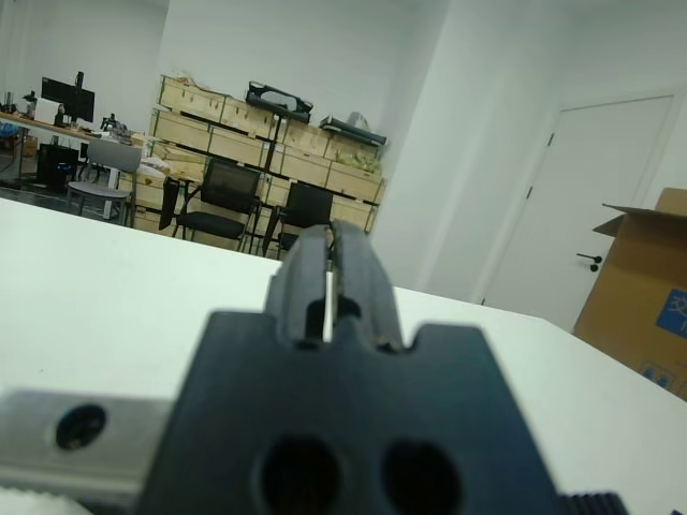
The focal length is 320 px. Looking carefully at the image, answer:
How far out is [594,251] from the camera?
6.584ft

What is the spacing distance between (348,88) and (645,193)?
244.9 cm

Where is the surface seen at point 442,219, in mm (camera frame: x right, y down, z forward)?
(1044, -350, 2796)

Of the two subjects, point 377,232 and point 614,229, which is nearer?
point 614,229

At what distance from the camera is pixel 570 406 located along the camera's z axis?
42.4 centimetres

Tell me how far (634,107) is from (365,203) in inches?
75.81

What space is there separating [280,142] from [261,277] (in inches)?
94.90

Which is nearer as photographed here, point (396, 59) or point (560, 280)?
point (560, 280)

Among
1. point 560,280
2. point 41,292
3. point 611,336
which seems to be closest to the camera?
point 41,292

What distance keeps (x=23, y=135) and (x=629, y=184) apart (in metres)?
5.046

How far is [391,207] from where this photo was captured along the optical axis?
107.98 inches

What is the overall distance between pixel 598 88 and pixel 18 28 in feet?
16.924

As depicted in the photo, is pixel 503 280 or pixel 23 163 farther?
pixel 23 163

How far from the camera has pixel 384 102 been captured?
316.1 centimetres

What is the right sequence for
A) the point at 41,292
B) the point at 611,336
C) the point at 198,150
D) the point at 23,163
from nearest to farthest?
the point at 41,292 < the point at 611,336 < the point at 198,150 < the point at 23,163

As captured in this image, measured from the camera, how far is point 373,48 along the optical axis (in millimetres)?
3038

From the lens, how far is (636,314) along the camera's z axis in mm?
1567

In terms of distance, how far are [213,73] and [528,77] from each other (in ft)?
8.979

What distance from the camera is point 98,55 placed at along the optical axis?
3125 millimetres

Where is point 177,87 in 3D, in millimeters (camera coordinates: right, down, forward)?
(-1185, -1385, 2548)

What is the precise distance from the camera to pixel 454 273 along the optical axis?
2.897m

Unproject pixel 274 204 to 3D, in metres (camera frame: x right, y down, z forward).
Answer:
(-0.431, -0.468, 2.709)

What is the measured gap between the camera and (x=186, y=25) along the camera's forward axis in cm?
278.8
